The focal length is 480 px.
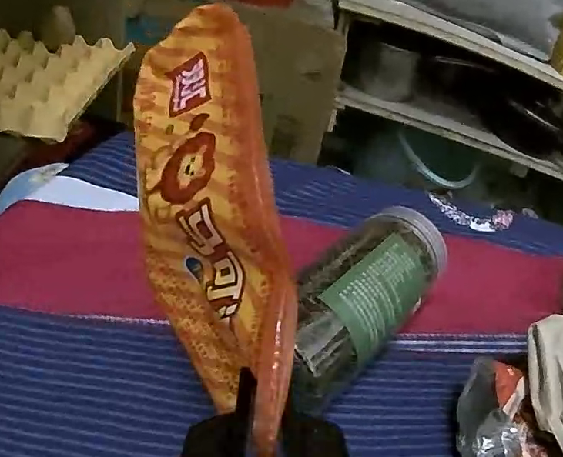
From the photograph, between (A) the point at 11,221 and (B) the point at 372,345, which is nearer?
(B) the point at 372,345

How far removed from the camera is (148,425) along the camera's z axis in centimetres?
19.6

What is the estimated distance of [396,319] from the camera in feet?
0.74

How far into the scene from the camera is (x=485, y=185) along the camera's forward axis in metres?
1.13

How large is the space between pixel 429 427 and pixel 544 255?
20.6cm

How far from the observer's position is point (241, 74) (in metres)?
0.12

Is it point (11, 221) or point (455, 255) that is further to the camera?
point (455, 255)

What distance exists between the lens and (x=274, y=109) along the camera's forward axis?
0.77m

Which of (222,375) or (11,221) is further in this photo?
(11,221)

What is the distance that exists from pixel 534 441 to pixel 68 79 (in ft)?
2.10

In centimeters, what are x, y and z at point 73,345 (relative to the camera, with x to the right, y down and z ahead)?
(-10.4, 5.7, 21.7)

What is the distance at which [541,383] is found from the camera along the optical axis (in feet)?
0.68

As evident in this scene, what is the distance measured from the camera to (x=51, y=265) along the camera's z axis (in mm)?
248

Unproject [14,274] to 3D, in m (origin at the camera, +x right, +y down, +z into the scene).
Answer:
(-0.150, 0.024, 0.238)

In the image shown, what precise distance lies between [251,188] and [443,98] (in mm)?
1029

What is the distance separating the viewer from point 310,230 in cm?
30.8

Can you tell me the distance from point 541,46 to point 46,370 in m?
1.00

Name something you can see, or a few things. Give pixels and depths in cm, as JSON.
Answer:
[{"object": "orange snack wrapper", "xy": [214, 214], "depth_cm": 12.1}, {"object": "red packet", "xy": [509, 391], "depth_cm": 20.2}, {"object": "striped tablecloth", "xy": [47, 360], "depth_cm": 20.7}, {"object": "egg tray", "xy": [25, 75], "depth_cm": 56.5}]
